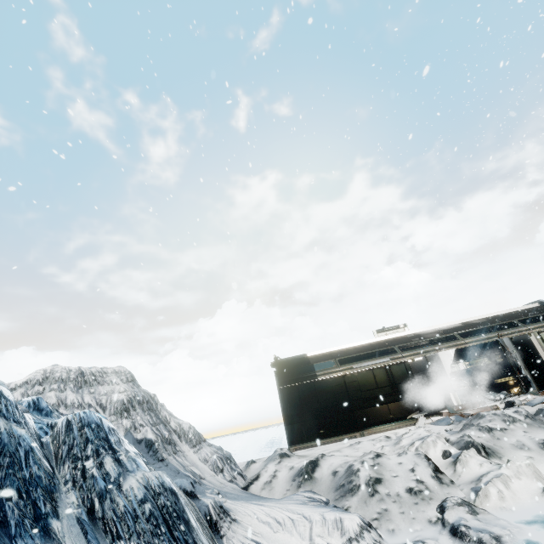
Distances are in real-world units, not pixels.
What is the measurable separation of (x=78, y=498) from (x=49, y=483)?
576 mm

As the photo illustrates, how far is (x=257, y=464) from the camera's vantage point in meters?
11.1

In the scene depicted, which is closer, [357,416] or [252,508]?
[252,508]

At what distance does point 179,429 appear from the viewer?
10.1 meters

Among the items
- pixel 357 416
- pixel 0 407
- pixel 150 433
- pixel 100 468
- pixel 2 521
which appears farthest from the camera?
pixel 357 416

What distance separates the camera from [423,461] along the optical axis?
827 cm

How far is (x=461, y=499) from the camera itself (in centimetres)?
665

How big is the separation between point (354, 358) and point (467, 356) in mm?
10027

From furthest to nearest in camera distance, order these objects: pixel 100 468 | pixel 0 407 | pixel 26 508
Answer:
pixel 0 407, pixel 100 468, pixel 26 508

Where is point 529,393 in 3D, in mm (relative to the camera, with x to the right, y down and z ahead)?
(12278, 5765, 12945)

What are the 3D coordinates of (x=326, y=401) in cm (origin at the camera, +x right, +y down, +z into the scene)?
(288, 681, 1430)

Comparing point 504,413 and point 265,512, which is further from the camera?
point 504,413

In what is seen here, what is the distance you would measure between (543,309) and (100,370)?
24.9 m

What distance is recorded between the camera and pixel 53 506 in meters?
4.32

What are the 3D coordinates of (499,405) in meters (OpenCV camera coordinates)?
(10.75, 6.33, 12.86)

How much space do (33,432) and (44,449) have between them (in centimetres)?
41

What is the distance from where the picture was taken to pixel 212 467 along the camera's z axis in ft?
30.7

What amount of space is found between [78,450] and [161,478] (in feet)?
5.65

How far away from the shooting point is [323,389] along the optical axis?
14.5 meters

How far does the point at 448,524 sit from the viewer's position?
604 centimetres

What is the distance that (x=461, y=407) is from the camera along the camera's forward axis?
13.1 metres

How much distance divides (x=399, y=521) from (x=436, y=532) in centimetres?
84

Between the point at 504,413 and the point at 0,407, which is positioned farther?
the point at 504,413
